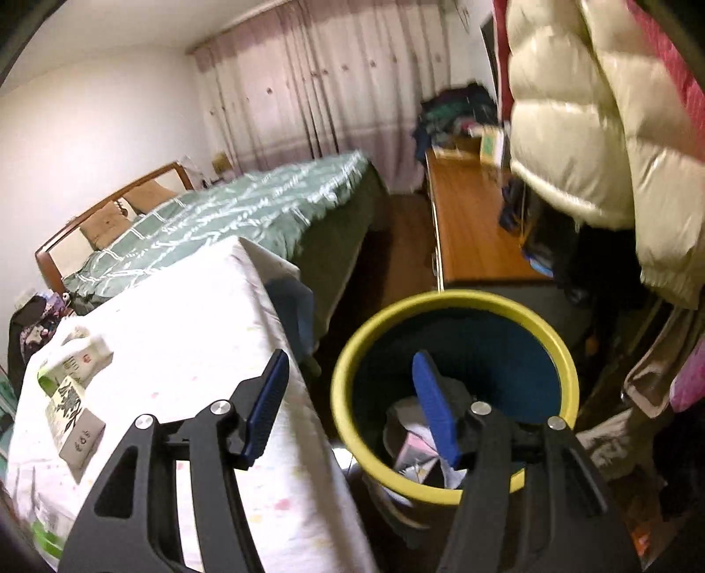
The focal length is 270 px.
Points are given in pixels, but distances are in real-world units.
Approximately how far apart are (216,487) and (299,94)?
315.7 cm

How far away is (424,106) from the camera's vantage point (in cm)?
191.4

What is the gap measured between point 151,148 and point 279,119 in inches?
58.53

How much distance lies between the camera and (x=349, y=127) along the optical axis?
8.084ft

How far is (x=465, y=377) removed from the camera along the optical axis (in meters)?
0.341

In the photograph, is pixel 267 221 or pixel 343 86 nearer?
pixel 267 221

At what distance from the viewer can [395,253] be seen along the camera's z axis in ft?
6.057

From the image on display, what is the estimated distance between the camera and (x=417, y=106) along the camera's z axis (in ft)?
7.142

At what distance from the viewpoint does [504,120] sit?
393 mm

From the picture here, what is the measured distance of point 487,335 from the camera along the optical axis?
29.7 cm

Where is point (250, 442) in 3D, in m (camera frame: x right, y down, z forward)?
(-0.027, 0.042, 0.062)

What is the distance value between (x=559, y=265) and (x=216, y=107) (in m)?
3.682

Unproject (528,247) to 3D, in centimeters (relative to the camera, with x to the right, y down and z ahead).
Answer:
(39.9, -9.2, 50.3)

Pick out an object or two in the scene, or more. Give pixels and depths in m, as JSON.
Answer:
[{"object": "bin", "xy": [450, 303], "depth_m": 0.304}]

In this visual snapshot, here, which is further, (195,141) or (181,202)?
(195,141)

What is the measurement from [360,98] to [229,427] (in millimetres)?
2944

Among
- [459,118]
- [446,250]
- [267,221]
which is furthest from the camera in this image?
[459,118]

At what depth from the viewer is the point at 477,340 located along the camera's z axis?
0.308 metres
